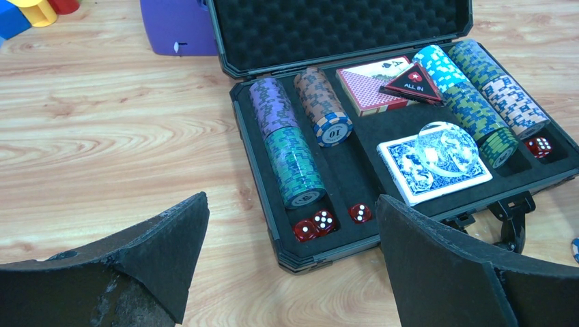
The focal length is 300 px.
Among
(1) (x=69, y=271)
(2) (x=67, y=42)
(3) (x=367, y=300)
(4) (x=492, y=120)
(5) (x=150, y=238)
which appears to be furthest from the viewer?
(2) (x=67, y=42)

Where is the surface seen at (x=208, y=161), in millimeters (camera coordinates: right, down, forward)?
(-98, -6, 334)

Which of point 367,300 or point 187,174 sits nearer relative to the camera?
point 367,300

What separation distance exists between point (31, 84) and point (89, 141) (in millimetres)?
133

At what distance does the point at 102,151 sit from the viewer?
333 millimetres

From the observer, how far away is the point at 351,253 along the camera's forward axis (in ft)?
0.847

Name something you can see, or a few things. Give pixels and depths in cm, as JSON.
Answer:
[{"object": "case", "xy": [342, 28], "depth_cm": 36.3}]

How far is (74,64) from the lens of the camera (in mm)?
399

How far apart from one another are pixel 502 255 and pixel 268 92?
25.7cm

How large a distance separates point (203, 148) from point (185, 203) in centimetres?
22.9

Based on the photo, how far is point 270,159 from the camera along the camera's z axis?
276mm

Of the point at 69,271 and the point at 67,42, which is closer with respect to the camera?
the point at 69,271

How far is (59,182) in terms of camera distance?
1.023 ft

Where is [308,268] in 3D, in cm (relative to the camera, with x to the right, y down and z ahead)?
(1.3, 9.5, 27.2)

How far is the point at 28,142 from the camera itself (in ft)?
1.096

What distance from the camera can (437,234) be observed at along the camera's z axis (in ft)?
0.311

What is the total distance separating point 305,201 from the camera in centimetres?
26.3

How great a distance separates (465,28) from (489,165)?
214 mm
